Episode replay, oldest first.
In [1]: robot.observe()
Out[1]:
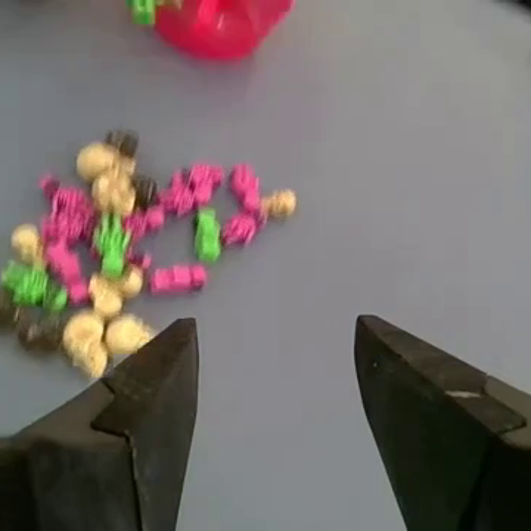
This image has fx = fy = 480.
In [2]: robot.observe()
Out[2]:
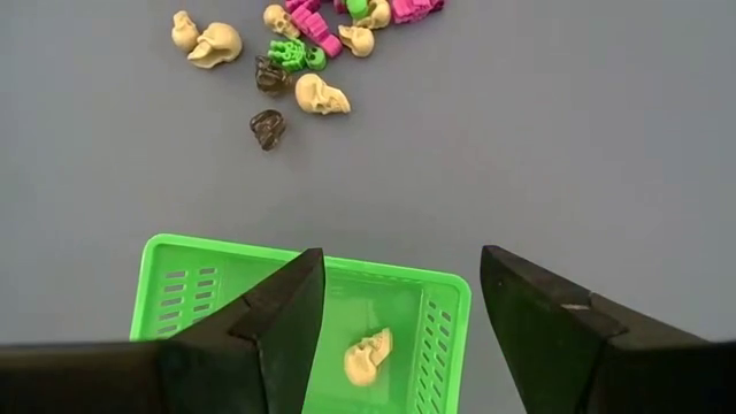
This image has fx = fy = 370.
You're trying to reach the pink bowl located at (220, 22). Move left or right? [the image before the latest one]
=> Left
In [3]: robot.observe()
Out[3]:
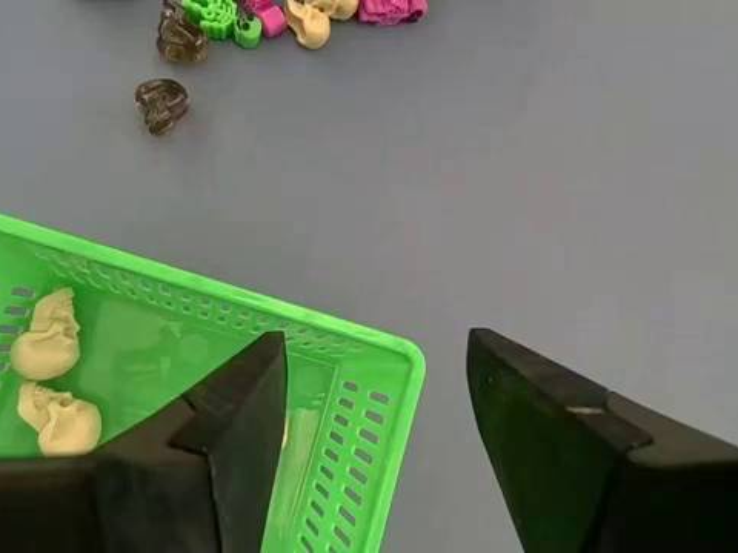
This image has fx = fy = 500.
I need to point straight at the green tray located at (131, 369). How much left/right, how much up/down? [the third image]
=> 89 millimeters left; 50 millimeters down
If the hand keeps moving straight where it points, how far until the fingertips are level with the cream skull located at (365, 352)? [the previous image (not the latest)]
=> Around 63 millimeters
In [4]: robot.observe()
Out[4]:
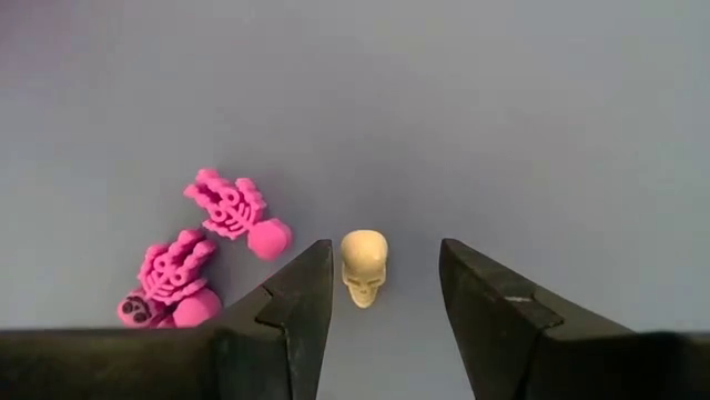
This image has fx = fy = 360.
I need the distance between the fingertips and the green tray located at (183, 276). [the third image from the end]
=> Around 139 millimeters
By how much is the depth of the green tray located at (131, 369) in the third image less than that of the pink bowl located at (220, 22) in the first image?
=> 144 millimeters
